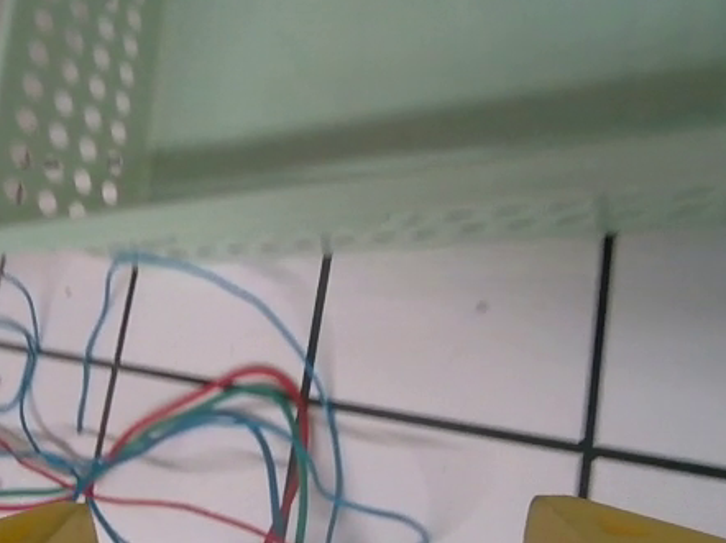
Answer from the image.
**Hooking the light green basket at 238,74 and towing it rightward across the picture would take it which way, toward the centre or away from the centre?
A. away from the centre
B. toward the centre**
B. toward the centre

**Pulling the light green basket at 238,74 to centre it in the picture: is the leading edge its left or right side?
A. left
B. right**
B. right

